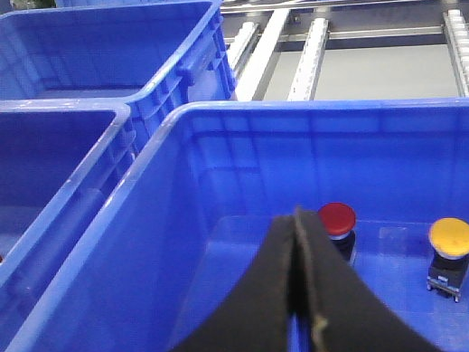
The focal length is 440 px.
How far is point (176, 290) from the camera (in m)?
0.444
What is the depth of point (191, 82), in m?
0.600
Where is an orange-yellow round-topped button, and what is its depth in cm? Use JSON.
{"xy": [453, 237], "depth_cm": 39.0}
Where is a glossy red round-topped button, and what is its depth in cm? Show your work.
Location: (336, 214)
Opposite edges: (331, 203), (345, 232)
Apparent size = sqrt((345 - 331)^2 + (232 - 203)^2) = 32 px
True size: about 3.3 cm
Depth = focal length * true size / apparent size = 440 * 3.3 / 32 = 45.4 cm
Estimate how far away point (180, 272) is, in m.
0.452
